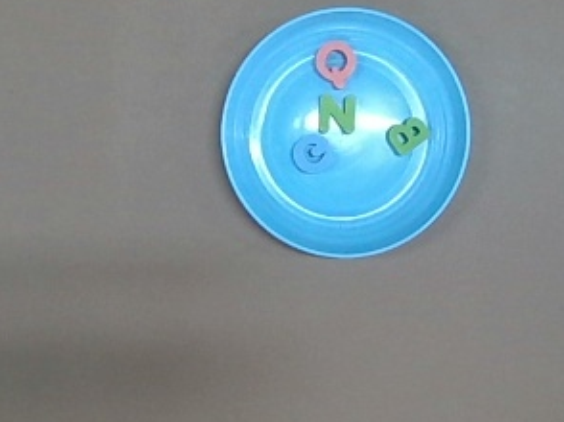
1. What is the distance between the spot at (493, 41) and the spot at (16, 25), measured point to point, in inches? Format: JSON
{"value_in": 15.4}
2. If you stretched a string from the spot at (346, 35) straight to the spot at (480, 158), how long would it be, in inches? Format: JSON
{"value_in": 5.9}
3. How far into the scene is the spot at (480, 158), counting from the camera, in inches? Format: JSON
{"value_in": 24.4}
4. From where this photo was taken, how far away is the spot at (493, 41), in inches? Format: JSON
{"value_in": 24.2}
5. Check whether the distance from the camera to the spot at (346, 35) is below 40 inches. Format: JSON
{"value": true}
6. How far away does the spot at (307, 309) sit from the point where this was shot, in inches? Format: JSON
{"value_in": 24.5}
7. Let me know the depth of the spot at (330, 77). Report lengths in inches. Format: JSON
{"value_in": 23.8}
